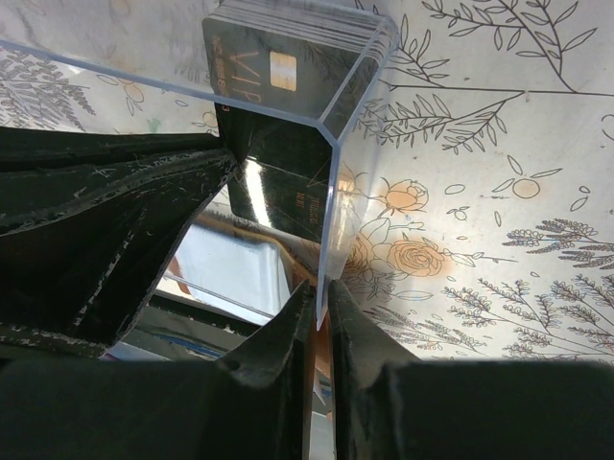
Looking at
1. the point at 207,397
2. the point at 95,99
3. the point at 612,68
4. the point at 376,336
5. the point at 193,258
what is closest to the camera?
the point at 207,397

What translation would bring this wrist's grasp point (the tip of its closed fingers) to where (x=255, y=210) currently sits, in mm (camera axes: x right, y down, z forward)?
(-28, -28, 32)

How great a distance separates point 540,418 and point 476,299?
0.617ft

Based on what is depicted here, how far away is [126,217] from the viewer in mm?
129

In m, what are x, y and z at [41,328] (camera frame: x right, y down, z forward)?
(-0.070, 0.026, 0.111)

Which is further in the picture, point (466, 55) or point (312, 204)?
point (312, 204)

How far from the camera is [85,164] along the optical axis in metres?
0.12

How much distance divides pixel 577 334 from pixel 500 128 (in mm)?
122

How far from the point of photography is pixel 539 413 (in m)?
0.03

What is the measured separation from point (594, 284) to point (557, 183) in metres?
0.06

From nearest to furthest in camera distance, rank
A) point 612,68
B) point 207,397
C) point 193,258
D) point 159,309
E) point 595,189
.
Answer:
point 207,397, point 612,68, point 595,189, point 193,258, point 159,309

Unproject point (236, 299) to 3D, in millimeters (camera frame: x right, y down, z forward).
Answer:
(-49, 48, 289)

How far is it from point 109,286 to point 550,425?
13.9 cm

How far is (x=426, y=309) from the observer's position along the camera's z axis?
22.7cm

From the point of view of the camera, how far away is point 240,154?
0.16 m

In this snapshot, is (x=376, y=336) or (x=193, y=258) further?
(x=193, y=258)

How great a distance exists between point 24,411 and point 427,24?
0.430ft

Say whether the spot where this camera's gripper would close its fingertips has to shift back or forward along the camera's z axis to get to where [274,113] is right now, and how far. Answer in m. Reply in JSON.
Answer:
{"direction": "back", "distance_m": 0.022}

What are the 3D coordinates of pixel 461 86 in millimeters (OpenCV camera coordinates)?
(50, -46, 132)

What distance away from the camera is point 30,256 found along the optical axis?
11.1 centimetres

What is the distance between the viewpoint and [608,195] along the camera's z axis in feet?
0.45

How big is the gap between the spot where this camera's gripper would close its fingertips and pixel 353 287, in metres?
0.09

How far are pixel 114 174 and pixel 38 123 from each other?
0.16 metres

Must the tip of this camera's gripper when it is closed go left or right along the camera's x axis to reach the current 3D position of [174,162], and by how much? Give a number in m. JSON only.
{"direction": "left", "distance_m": 0.048}

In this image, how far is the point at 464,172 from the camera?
15.5 cm

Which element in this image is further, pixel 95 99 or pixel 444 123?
pixel 95 99

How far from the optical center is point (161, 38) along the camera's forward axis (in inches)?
6.47
